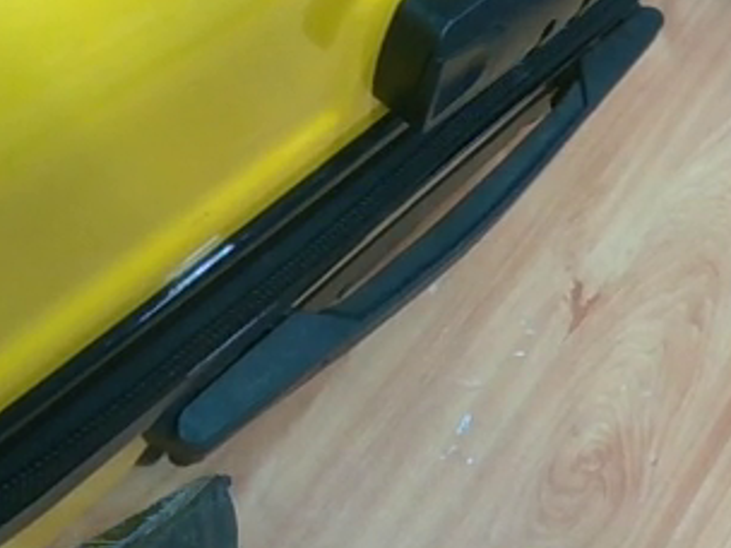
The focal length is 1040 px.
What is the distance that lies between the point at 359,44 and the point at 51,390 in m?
0.09

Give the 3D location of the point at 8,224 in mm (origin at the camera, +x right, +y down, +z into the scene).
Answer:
(-52, -7, 164)

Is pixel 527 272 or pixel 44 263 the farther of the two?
pixel 527 272

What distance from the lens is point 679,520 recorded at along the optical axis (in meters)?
0.37

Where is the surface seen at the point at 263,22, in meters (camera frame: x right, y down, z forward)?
(-0.016, -0.042, 0.185)

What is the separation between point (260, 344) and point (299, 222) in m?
0.04

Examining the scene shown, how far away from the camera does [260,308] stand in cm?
23.6

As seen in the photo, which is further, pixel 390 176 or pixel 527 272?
pixel 527 272

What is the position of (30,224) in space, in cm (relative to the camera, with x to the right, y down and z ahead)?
(-5.0, -0.7, 16.7)

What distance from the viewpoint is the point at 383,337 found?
37.7 centimetres

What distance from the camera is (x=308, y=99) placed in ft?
0.68

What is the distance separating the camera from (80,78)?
0.532ft

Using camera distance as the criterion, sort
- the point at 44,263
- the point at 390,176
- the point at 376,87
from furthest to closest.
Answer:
the point at 390,176
the point at 376,87
the point at 44,263

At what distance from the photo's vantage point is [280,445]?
349 mm

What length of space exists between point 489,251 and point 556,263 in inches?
1.12

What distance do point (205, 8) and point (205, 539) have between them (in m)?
0.09

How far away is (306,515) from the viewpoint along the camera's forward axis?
1.115ft

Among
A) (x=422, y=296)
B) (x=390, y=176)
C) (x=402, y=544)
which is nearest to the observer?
(x=390, y=176)

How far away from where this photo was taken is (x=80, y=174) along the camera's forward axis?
0.17 m

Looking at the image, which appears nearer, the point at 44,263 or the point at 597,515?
the point at 44,263

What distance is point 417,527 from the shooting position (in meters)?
0.35

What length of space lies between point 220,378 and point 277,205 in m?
0.05
